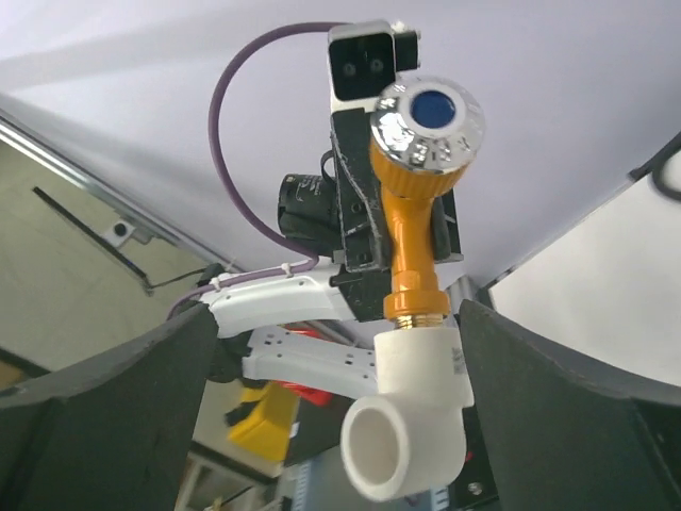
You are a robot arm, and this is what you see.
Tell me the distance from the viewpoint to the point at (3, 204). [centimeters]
244.8 centimeters
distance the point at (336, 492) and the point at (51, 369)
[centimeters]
213.2 centimeters
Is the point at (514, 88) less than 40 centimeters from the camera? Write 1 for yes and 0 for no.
0
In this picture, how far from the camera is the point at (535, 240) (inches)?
29.0 inches
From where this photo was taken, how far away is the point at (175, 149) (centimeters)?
70.0 centimeters
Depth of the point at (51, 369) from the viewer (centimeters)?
219.8 centimeters
